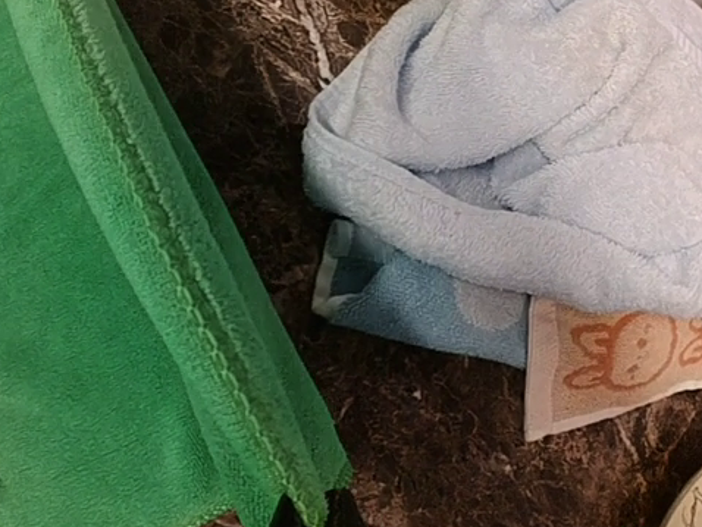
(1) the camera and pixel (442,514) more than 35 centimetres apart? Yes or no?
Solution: no
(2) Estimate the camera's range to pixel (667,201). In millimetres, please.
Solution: about 190 millimetres
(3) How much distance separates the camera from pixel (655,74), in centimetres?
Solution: about 21.1 centimetres
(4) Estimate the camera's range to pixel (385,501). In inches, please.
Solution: about 7.6 inches
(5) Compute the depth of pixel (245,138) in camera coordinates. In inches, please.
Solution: about 7.9 inches
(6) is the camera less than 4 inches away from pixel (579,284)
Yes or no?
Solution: no
